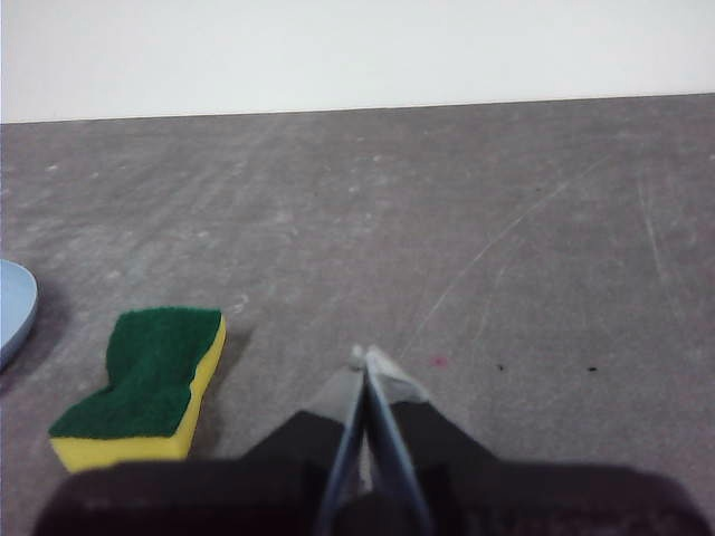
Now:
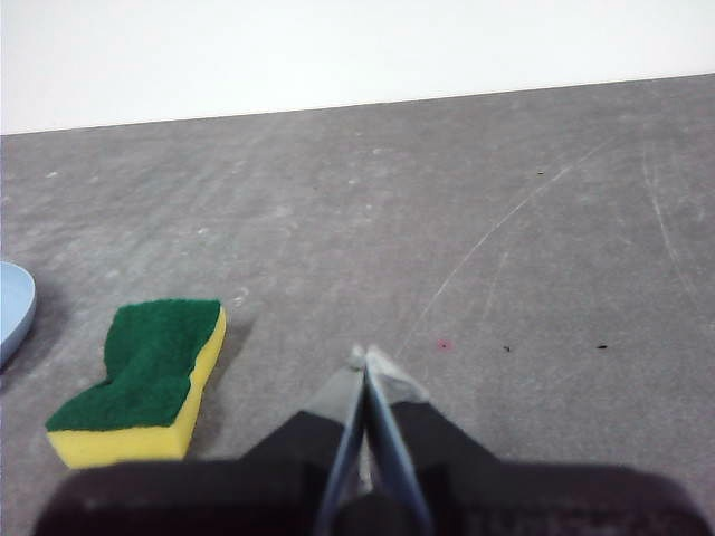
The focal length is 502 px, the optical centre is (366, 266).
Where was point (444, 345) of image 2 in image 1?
[438, 362]
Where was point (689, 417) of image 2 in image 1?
[673, 442]
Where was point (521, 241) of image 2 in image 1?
[517, 258]
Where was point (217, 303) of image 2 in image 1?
[218, 312]
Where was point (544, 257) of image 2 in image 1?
[539, 275]
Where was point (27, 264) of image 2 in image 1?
[27, 261]
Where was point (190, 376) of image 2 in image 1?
[190, 386]
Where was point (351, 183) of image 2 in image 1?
[351, 191]
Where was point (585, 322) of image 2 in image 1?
[577, 343]
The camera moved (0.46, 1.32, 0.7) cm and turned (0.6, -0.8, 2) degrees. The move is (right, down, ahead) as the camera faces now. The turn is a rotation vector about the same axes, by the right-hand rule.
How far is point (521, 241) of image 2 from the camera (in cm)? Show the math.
In image 1: (517, 258)
Lens distortion: small
Without the rotation = (517, 258) rotated by (-0.6, 0.8, -2) degrees = (524, 258)
Shift in y = 258 - 241 = 17 px
Pixels from centre = 258 - 266 = -8 px
Depth = (focal length · move down - pixels from centre · move ahead) / shift = (502 · 1.32 - (-8) · 0.7) / 17 = (662.64 - (-5.6)) / 17 = 668.24 / 17 = 39.3 cm
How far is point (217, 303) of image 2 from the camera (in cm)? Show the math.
In image 1: (218, 312)
Lens distortion: small
Without the rotation = (218, 312) rotated by (-0.6, 0.8, -2) degrees = (227, 322)
Shift in y = 322 - 303 = 19 px
Pixels from centre = 322 - 266 = 56 px
Depth = (focal length · move down - pixels from centre · move ahead) / shift = (502 · 1.32 - 56 · 0.7) / 19 = (662.64 - 39.2) / 19 = 623.44 / 19 = 32.8 cm
